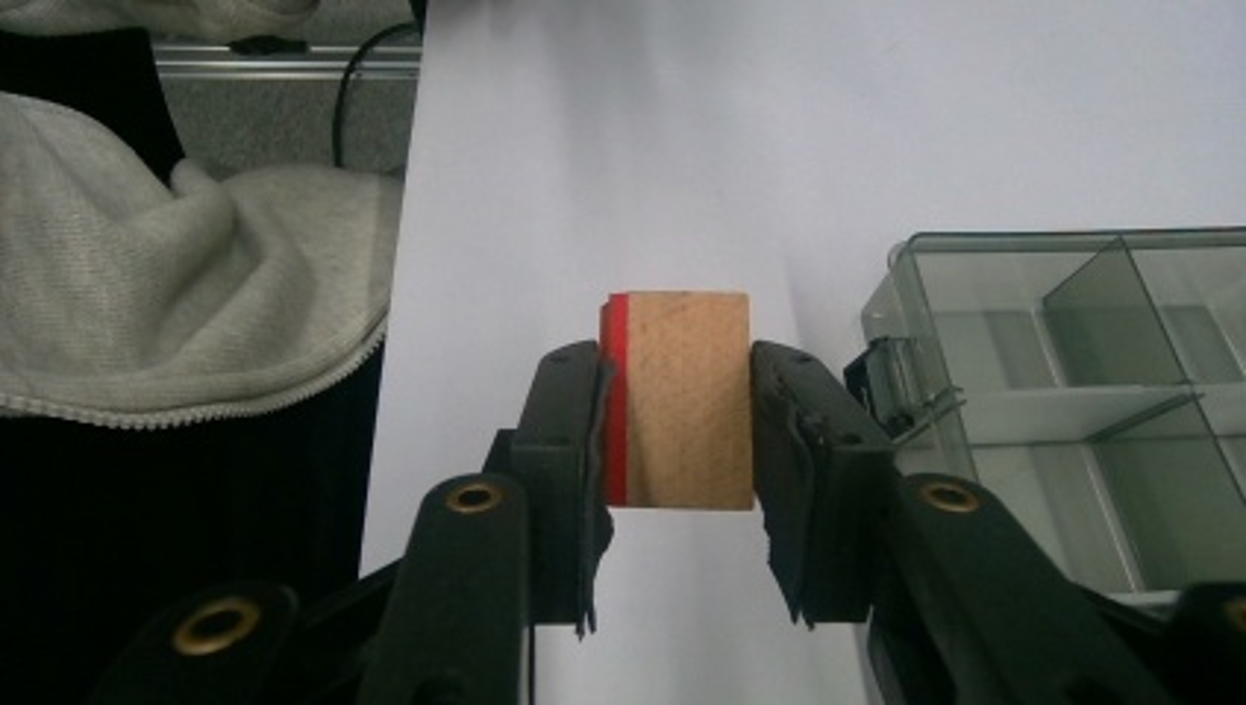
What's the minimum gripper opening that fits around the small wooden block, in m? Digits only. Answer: 0.019
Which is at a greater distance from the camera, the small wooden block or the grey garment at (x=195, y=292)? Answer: grey garment
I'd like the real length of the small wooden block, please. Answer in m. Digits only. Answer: 0.029
